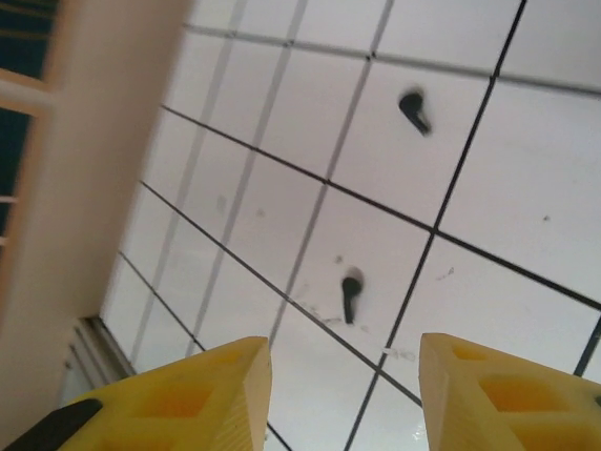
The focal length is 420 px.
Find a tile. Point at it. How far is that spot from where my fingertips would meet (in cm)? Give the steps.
Where the fingertips would meet: pixel (345, 356), depth ≈ 9.3 cm
Tile: pixel (563, 172), depth ≈ 21.7 cm
Ahead = object depth - fingertip depth = 21.7 - 9.3 = 12.4 cm
Right of the fingertips ≈ 11.8 cm
Down from the fingertips ≈ -5.0 cm
Total distance = √(ahead² + right² + down²) = √(12.4² + 11.8² + (-5.0)²) = 17.8 cm
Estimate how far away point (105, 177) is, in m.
0.569
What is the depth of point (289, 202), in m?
0.350
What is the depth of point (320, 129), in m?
0.336
